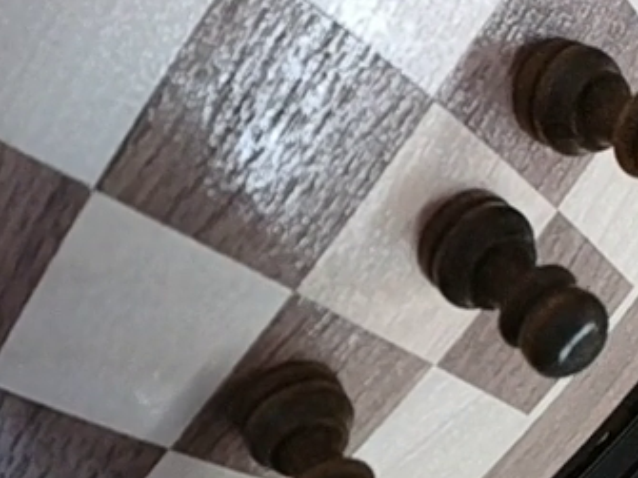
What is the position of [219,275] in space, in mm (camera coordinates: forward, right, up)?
(80, -12, -4)

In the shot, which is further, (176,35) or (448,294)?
(448,294)

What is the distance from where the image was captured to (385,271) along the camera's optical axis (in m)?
0.09

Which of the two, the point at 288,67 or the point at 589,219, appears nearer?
the point at 288,67

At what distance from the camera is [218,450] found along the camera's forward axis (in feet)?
0.31

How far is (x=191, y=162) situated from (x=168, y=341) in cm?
2.5

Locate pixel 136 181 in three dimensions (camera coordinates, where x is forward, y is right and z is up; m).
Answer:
(0.071, -0.020, 0.006)

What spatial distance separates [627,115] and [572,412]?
0.07 meters

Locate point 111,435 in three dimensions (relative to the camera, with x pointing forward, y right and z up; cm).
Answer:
(8.6, -2.9, -2.8)

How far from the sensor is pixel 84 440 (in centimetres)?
8.5

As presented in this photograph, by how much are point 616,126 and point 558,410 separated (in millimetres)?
69

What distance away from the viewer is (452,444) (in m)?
0.11

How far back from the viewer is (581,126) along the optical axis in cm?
7.6

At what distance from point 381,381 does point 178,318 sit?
3.5 cm

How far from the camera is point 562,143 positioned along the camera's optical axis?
0.266ft

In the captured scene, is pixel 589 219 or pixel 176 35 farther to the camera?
pixel 589 219

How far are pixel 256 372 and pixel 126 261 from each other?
25mm

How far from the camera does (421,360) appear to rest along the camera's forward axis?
0.10 m

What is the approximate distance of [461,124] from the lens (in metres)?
0.08

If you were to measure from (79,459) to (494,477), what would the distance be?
80 mm

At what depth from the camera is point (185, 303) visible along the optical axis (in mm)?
81
